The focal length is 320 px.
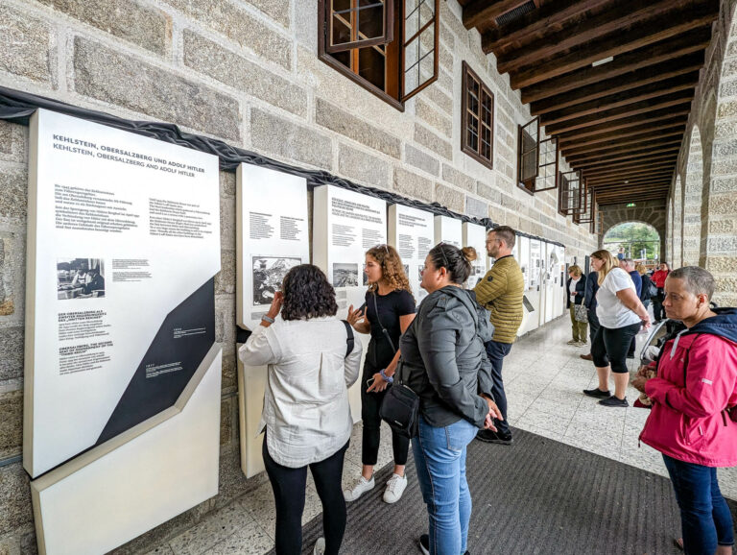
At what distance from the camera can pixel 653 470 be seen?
2.04 meters

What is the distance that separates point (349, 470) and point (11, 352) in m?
1.77

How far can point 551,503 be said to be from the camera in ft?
5.81

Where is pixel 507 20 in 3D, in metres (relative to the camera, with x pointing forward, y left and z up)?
(4.15, -1.81, 3.35)

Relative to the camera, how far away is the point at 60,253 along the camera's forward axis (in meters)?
1.18

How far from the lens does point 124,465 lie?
132 centimetres

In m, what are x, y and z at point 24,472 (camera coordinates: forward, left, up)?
(1.20, 1.30, -0.74)

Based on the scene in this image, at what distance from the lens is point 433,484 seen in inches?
46.4

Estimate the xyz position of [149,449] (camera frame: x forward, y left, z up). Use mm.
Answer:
(1394, 960, -754)

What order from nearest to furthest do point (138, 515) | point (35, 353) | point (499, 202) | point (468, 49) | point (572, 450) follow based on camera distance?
1. point (35, 353)
2. point (138, 515)
3. point (572, 450)
4. point (468, 49)
5. point (499, 202)

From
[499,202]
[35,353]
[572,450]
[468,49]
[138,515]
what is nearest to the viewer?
[35,353]

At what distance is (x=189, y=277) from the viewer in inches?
61.0

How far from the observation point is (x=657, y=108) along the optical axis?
5863 millimetres

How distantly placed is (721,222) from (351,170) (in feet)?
11.3

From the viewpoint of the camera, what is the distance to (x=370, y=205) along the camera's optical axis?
2482 millimetres

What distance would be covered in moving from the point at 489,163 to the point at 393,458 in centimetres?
411

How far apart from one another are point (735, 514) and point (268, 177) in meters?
3.09

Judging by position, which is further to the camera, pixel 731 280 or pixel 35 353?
pixel 731 280

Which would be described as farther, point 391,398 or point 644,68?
point 644,68

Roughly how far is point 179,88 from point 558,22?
4445mm

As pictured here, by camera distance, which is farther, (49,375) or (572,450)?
(572,450)

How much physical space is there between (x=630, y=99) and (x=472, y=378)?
675cm

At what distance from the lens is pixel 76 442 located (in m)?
1.23
